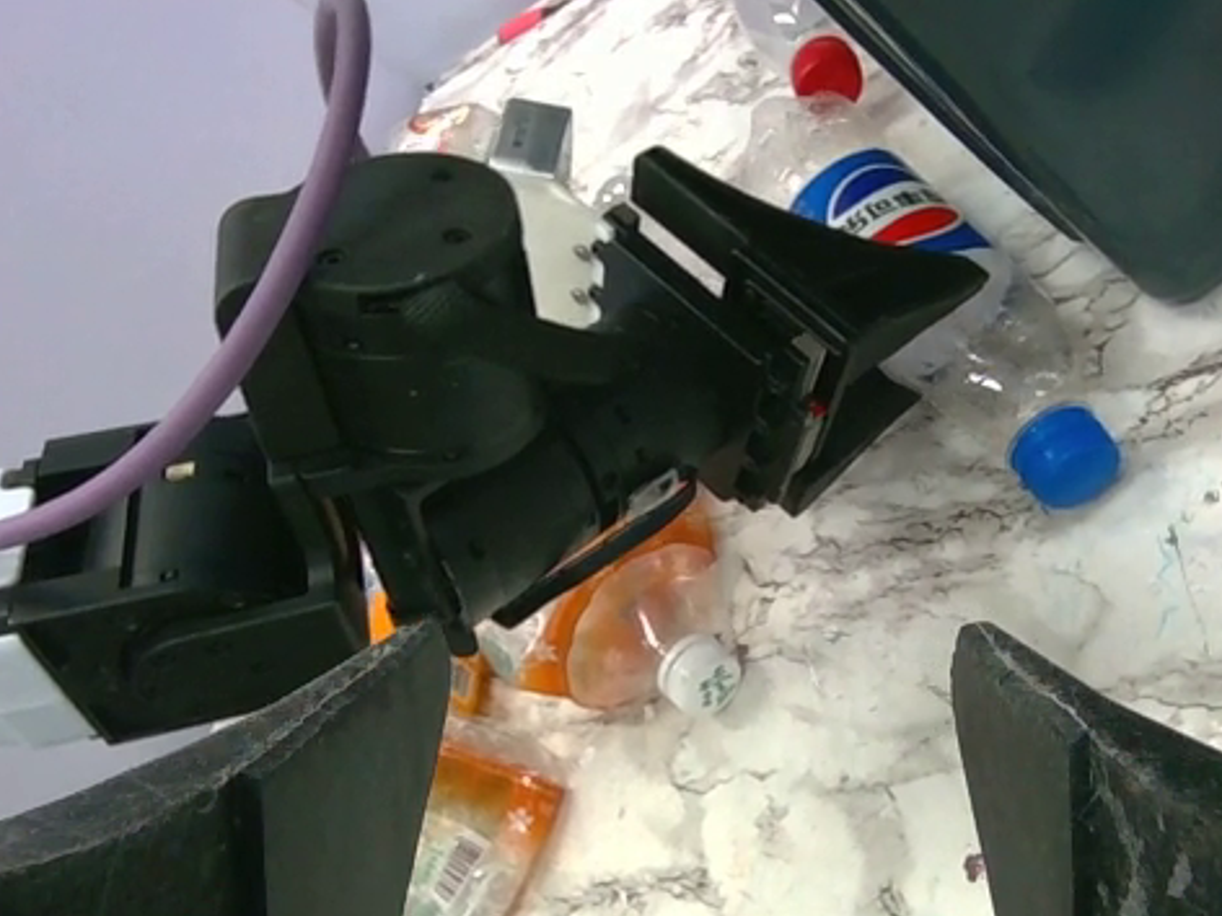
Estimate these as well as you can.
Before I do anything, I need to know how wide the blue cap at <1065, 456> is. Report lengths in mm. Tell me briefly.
Around 30 millimetres across.

